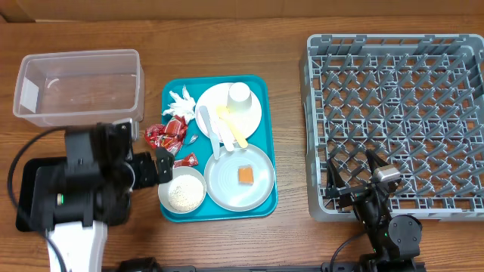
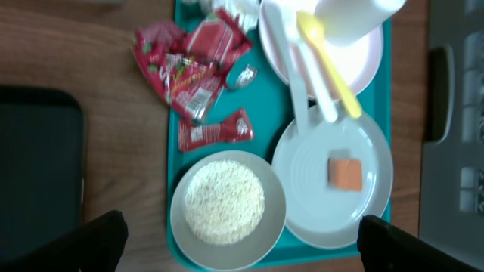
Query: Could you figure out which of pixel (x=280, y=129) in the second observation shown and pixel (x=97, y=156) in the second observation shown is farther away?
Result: Pixel (x=280, y=129) in the second observation shown
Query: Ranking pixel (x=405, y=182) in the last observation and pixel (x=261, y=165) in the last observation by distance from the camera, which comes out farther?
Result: Pixel (x=405, y=182) in the last observation
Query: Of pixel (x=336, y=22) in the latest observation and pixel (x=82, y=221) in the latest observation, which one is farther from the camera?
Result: Pixel (x=336, y=22) in the latest observation
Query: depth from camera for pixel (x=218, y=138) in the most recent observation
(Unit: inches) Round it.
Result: 11 inches
